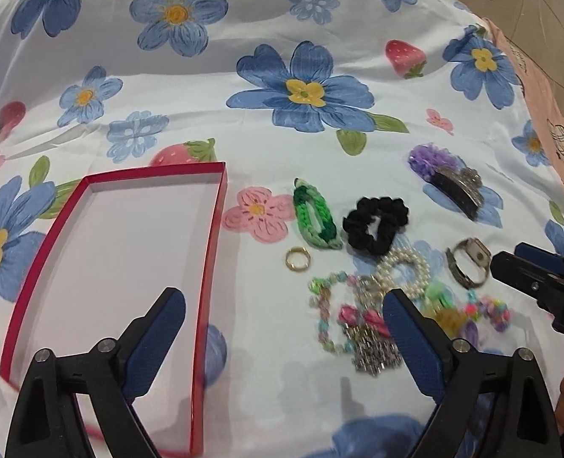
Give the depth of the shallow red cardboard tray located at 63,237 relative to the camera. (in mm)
Roughly 235 mm.
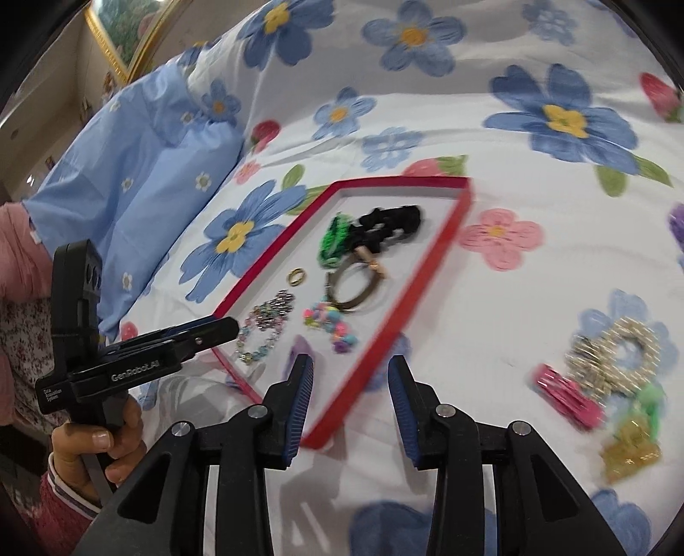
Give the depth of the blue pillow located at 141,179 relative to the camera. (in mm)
Roughly 548 mm.
